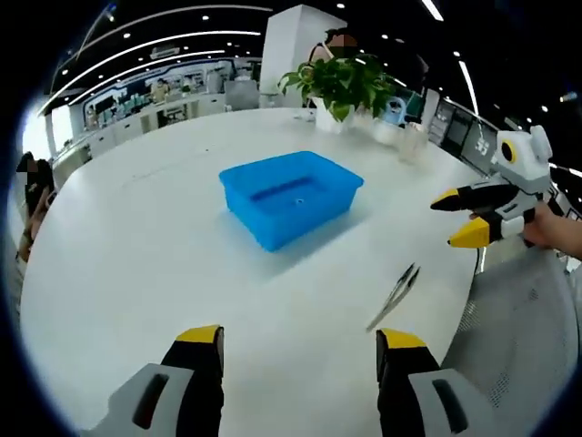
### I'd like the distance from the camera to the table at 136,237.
20.1 cm

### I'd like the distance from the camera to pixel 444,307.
18.8 cm

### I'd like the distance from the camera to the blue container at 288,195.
30.0 cm

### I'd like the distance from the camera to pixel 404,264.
23.2 cm

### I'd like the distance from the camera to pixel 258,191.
28.6 cm

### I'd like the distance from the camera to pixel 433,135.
404.8 cm

